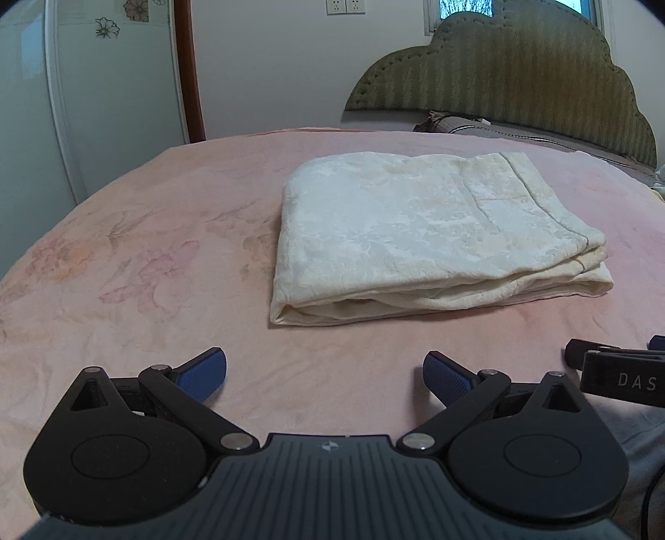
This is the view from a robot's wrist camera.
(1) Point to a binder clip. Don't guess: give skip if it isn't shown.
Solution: skip
(2) From where the camera stands, is the spot at x=124, y=162 or the white wardrobe door @ x=103, y=91 closer? Don't guess: give skip if it isn't shown.
Solution: The white wardrobe door @ x=103, y=91.
(3) I'd like the distance from the camera to the spot at x=308, y=141. Measure in m.
Solution: 0.543 m.
(4) Looking at this photo, is the pink bedspread @ x=145, y=249 farther from the camera than the spot at x=181, y=315? Answer yes or no. Don't guess: give skip if it isn't shown.
Solution: Yes.
(5) Can you see the green padded headboard? Answer yes or no.
Solution: Yes.
